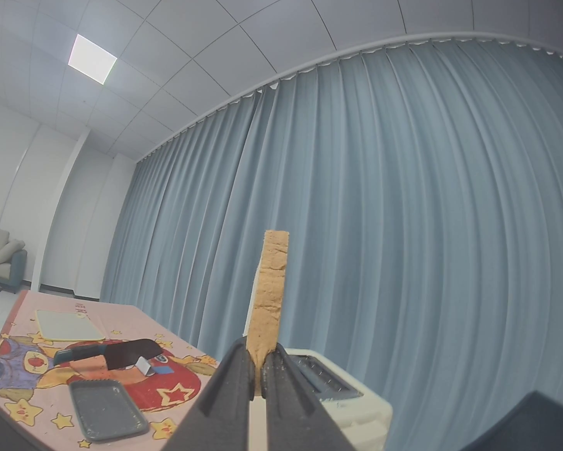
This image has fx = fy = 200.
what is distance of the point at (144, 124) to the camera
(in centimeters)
Seen from the camera, the point at (144, 124) lies at a depth of 239.4 cm.

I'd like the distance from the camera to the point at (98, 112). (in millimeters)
Measured from the camera, the point at (98, 112) is 2006 mm away.

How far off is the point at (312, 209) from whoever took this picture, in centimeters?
From where the picture was taken, the point at (312, 209) is about 110.9 cm away.

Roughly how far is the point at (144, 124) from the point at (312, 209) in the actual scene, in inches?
The Euclidean distance from the point at (144, 124) to the point at (312, 209) measures 114.1 in.

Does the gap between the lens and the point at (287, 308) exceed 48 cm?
yep

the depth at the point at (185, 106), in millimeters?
The point at (185, 106) has a depth from the camera of 2134 mm.

